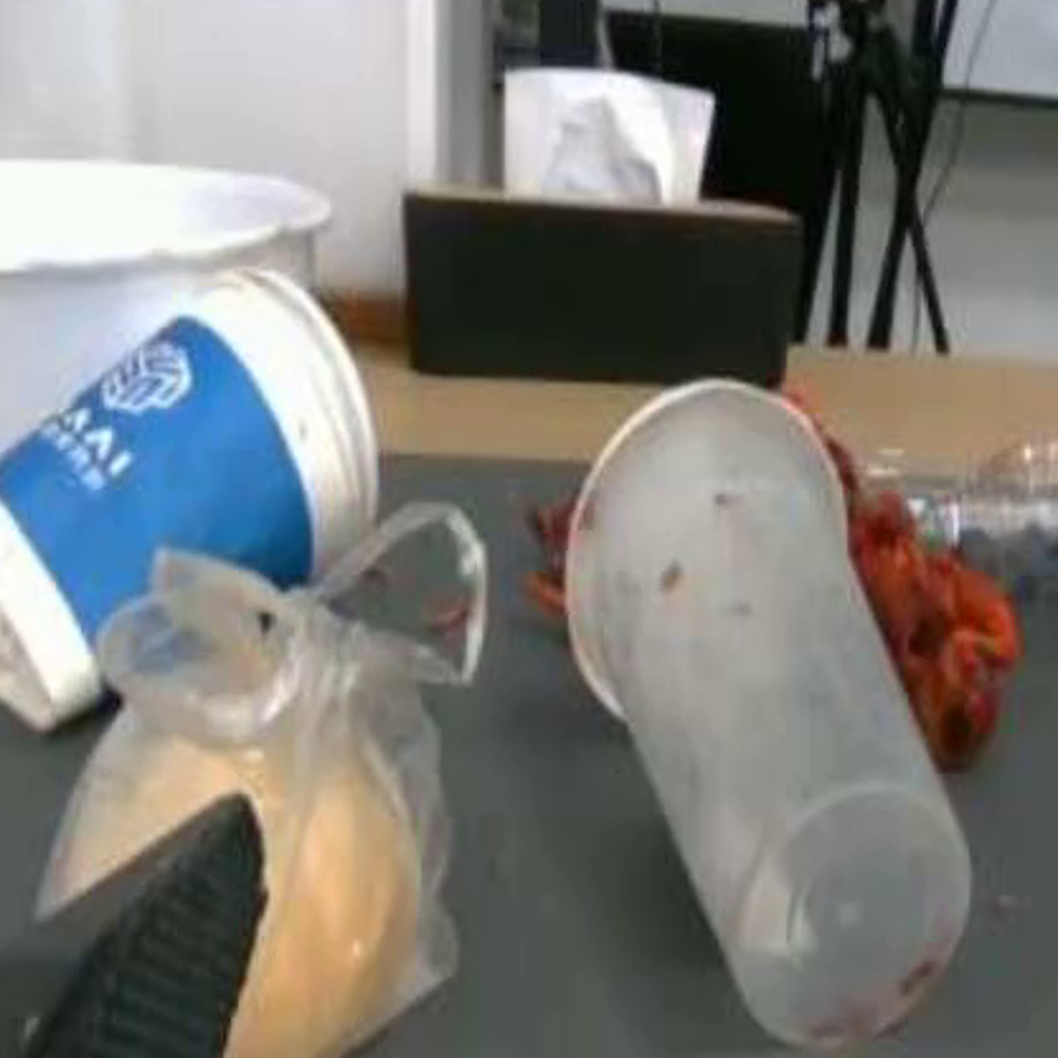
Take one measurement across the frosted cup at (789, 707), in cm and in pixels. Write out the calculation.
Real size ≈ 6.4 cm
Opposite edges: (643, 759), (892, 671)
Apparent size = √((892 − 643)² + (759 − 671)²) = 264 px
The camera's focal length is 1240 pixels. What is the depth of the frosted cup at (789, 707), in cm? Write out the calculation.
Depth = focal length × real size / apparent size = 1240 × 6.4 / 264 = 30.1 cm
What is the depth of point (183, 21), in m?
0.73
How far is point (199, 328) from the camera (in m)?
0.40
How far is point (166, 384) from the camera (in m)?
0.39
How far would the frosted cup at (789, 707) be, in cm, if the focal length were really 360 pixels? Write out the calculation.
Depth = focal length × real size / apparent size = 360 × 6.4 / 264 = 8.7 cm
